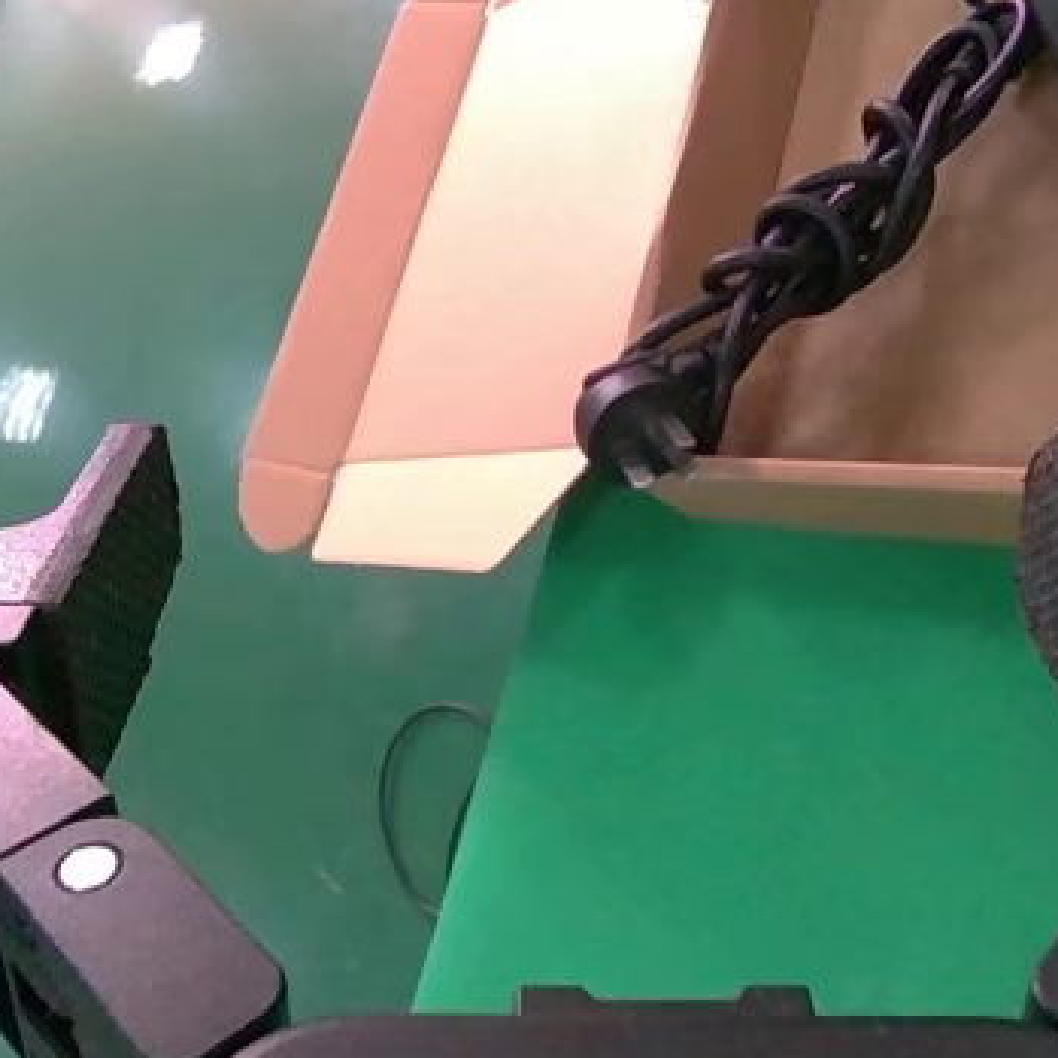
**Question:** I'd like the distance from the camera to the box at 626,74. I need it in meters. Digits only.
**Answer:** 0.498

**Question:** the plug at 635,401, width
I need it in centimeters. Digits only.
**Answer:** 3.5

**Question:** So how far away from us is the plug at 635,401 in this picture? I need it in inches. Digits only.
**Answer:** 14.0

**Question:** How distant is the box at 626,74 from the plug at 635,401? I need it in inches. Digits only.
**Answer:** 7.4

